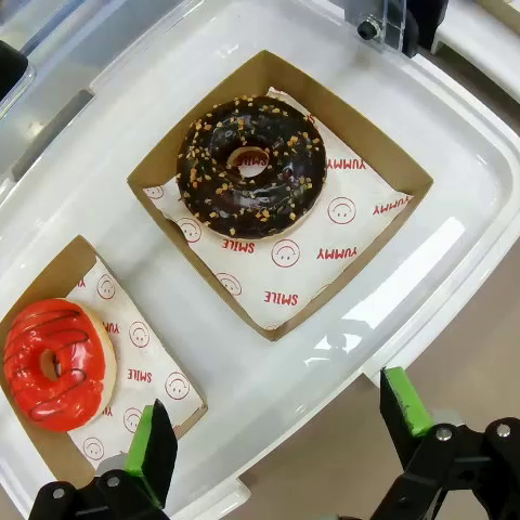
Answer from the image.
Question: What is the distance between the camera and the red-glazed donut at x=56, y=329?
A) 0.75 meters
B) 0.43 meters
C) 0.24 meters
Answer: C

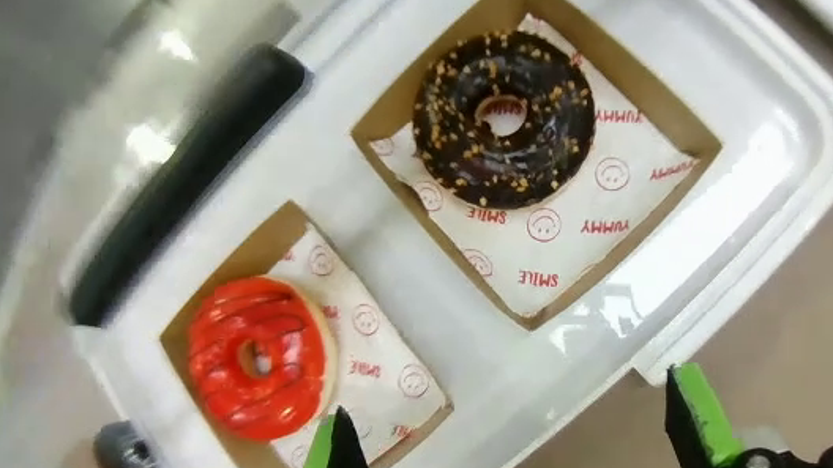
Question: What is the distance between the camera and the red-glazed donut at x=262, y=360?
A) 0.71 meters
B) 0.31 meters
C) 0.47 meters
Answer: B

